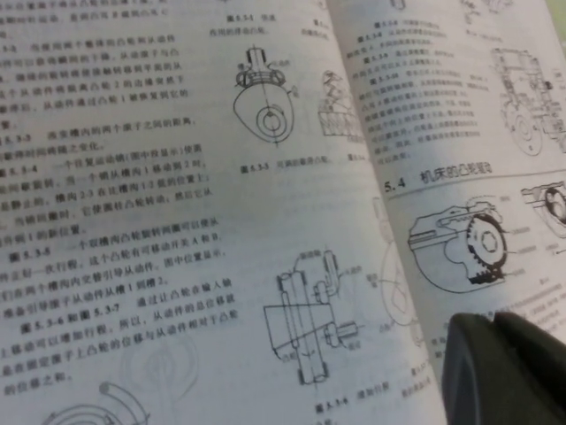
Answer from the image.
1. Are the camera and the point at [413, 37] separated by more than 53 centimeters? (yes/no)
No.
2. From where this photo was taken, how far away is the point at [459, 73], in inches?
Approx. 11 inches.
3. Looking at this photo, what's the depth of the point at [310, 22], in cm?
Approx. 23 centimeters.
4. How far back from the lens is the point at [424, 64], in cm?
Approx. 27 centimeters.
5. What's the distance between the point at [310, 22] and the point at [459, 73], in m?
Approx. 0.10 meters.
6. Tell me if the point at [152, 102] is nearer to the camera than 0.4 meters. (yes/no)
Yes.
